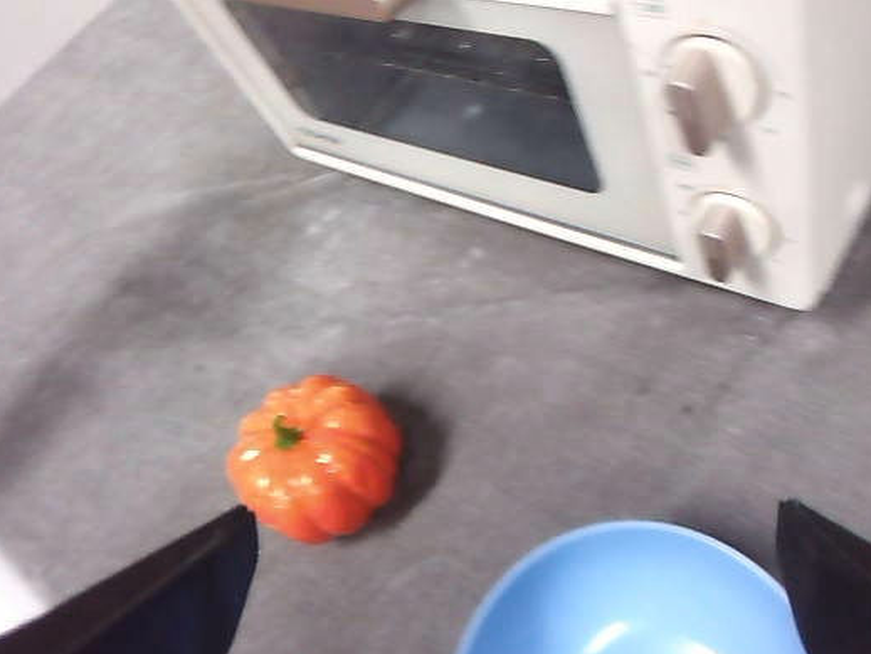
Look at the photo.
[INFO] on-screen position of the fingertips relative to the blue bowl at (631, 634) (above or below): above
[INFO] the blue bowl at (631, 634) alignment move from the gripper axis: 47 millimeters to the right, 153 millimeters down
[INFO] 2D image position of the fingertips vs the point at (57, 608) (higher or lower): higher
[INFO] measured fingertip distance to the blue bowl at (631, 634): 217 millimeters
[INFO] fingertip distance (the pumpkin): 255 millimeters
